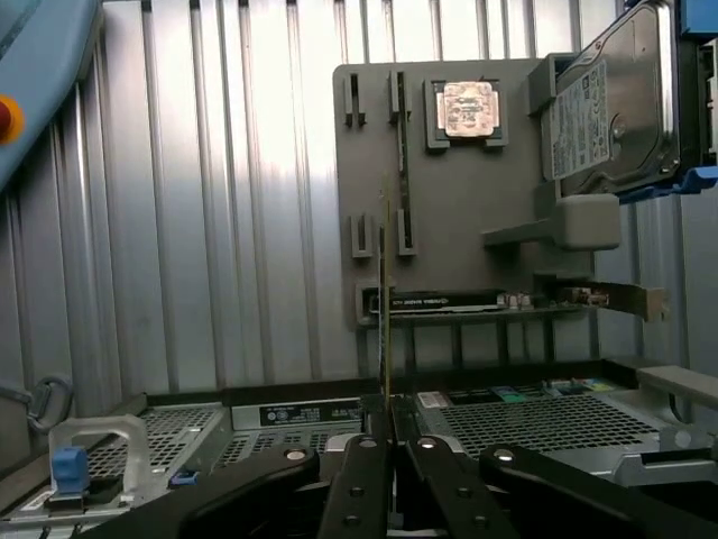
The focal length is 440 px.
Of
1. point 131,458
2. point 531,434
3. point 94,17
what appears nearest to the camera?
point 131,458

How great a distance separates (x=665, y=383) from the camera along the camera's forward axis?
0.29 metres

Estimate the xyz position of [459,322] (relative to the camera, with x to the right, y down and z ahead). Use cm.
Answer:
(8.5, 4.0, 37.1)

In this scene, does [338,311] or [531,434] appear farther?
[338,311]

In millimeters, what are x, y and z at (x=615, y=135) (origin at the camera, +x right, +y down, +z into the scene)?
(154, -83, 261)

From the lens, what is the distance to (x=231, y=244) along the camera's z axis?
363mm

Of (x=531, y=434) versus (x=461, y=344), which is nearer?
(x=531, y=434)

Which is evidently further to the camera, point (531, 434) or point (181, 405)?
point (181, 405)

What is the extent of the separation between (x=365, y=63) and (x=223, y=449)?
1.045ft

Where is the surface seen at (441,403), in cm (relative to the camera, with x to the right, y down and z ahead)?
(6.1, 9.4, 32.2)

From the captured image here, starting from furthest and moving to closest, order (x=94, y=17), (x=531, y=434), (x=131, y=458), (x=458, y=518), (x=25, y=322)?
1. (x=25, y=322)
2. (x=94, y=17)
3. (x=531, y=434)
4. (x=131, y=458)
5. (x=458, y=518)

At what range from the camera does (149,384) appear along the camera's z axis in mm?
361

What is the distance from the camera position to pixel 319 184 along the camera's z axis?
364 mm

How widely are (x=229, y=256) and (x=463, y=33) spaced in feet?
0.89

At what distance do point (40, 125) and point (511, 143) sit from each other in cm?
36.3

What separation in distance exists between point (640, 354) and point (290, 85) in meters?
0.37

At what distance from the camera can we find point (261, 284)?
1.193 ft

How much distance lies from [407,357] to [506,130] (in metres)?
0.20

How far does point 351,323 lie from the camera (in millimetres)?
365

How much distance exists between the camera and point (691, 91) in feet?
0.72

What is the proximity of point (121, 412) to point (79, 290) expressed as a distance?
11.3cm

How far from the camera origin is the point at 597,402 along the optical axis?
0.30m

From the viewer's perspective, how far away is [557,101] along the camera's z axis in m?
0.33
